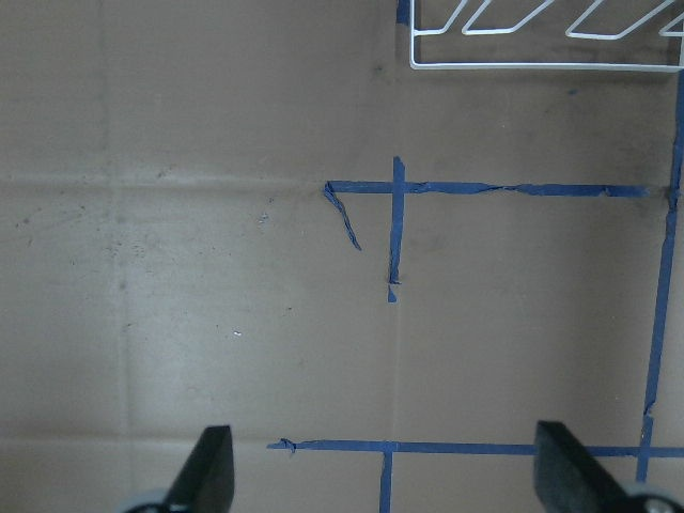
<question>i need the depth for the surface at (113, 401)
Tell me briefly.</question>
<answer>Maybe 465 mm.</answer>
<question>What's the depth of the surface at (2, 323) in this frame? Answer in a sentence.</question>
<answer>I'd say 456 mm.</answer>
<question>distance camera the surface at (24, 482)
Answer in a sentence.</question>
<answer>That's 479 mm.</answer>
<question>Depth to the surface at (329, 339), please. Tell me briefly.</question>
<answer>Maybe 453 mm.</answer>
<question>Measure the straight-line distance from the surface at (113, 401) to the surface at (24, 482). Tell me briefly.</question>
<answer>Estimated: 127 mm.</answer>
